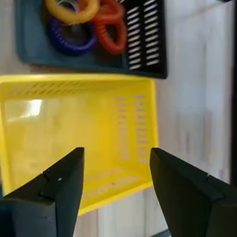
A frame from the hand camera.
the yellow tray located at (78, 139) left-right offset from the gripper axis: 3 centimetres left
sensor-to-yellow tray located at (78, 139) distance: 24 centimetres
